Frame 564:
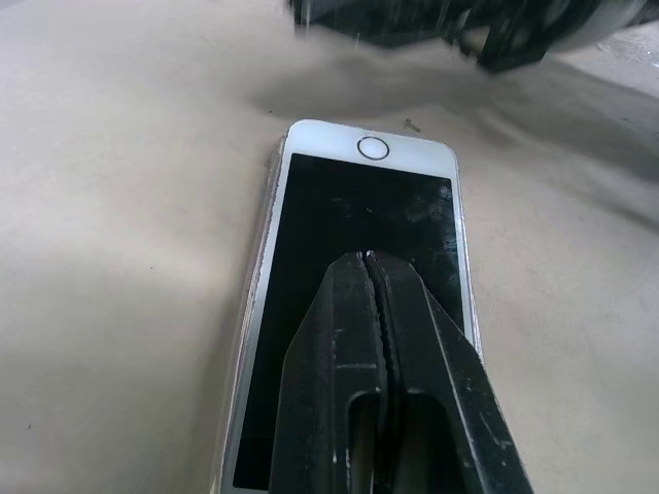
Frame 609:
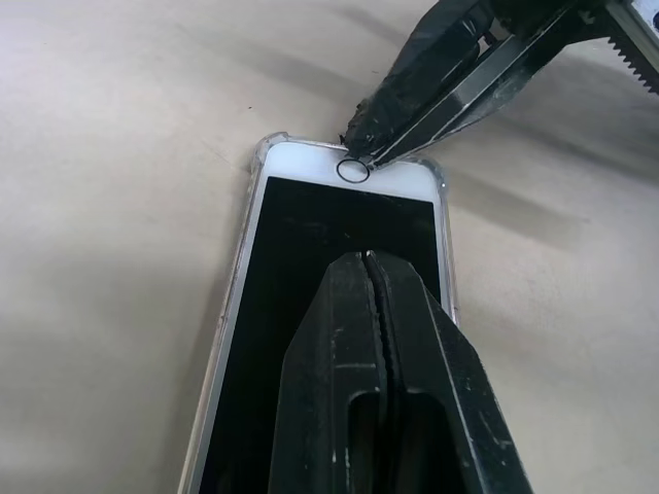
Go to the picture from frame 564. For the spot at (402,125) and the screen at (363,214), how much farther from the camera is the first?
43 millimetres.
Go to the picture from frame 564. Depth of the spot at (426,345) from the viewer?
63 millimetres.
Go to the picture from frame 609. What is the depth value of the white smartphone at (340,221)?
117 millimetres.
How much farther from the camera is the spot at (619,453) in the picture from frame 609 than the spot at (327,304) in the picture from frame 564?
30 millimetres.
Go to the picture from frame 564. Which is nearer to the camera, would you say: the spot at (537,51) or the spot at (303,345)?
The spot at (303,345).
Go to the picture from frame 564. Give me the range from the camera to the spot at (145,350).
99 millimetres.
